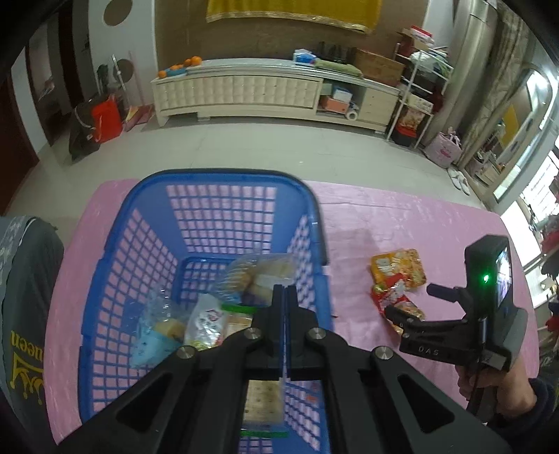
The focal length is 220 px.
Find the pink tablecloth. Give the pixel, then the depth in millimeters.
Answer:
[402,217], 343 millimeters

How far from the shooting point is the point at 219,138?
1.13 metres

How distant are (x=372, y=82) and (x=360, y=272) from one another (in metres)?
1.37

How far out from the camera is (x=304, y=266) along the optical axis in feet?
0.54

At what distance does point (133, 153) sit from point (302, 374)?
1442mm

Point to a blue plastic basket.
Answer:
(224, 182)

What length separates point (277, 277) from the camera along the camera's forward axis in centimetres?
19.0

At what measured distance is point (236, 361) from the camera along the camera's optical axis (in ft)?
0.21

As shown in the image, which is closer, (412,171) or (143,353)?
(143,353)

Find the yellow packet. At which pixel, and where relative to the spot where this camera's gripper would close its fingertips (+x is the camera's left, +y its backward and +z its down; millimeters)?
(398, 269), offset (-168, -143, 16)

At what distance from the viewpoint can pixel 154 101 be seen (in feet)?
3.37

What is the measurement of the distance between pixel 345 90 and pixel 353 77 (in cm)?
12.3

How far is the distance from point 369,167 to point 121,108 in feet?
6.05

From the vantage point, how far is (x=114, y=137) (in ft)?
3.68

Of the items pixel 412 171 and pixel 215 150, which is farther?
pixel 412 171

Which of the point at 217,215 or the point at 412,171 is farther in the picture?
the point at 412,171

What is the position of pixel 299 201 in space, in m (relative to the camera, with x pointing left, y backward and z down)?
(-0.015, -0.179, -0.028)

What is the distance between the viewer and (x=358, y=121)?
1.30m

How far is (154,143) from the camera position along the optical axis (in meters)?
1.08

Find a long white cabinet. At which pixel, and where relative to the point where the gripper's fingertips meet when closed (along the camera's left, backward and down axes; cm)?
[245, 91], offset (22.7, -95.9, -91.3)

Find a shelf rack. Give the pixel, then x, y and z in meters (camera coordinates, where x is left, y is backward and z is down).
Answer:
(419,87), at (-0.925, -0.958, -0.985)

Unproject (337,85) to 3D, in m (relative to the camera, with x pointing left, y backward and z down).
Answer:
(-0.360, -1.117, -0.975)
